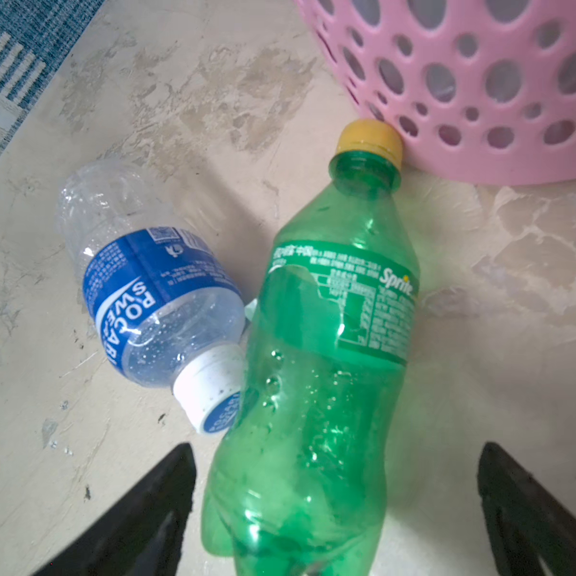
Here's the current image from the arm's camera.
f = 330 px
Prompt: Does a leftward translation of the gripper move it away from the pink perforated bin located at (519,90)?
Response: yes

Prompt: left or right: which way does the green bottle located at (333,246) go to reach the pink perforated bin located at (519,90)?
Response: right

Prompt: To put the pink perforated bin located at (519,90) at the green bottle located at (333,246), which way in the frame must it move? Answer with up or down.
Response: down

